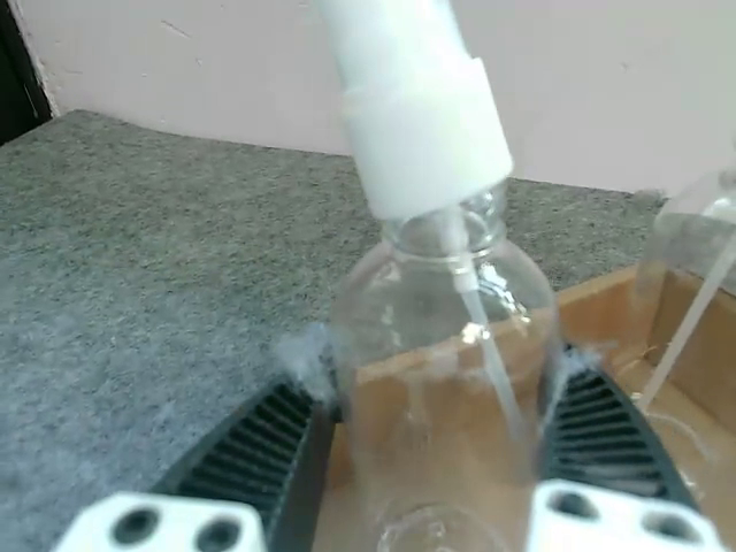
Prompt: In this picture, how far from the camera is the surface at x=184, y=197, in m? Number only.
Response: 0.317

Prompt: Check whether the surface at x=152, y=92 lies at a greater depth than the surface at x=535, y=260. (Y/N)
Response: Y

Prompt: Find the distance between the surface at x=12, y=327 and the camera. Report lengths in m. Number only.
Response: 0.229

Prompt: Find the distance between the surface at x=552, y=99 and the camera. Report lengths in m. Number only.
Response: 0.273

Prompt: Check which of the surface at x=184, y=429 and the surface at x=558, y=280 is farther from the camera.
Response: surface at x=558, y=280

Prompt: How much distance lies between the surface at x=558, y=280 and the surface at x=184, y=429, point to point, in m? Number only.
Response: 0.167

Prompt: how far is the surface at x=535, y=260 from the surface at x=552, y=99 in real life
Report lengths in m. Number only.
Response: 0.091

